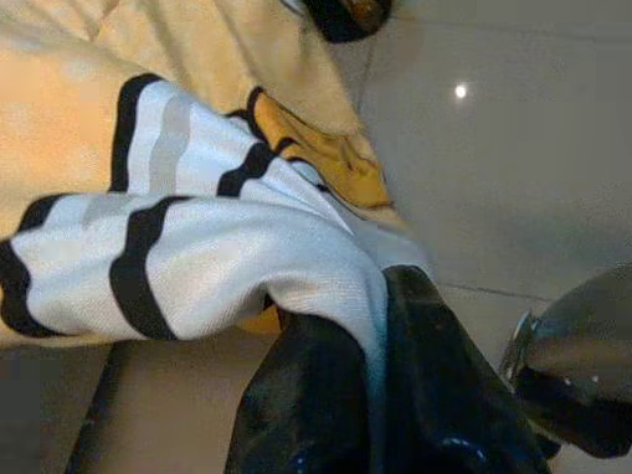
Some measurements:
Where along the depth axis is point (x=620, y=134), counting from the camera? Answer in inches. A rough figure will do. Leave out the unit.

34

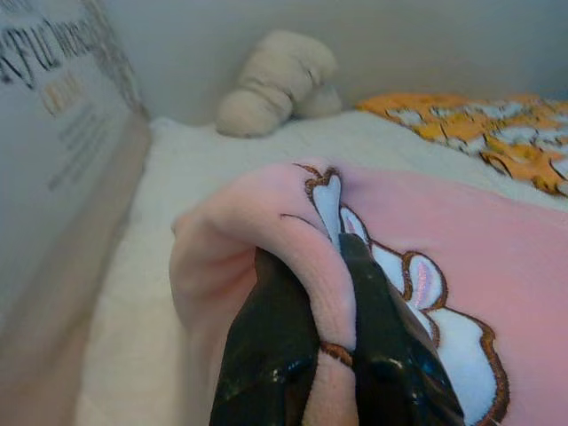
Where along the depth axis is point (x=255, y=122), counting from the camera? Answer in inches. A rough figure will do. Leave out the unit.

40

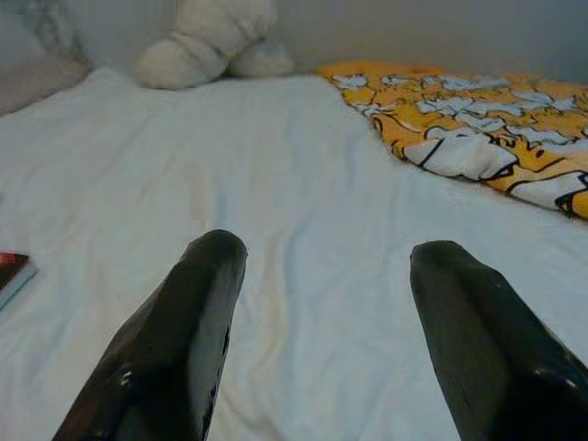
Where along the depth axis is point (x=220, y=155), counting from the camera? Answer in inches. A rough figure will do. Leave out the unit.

25

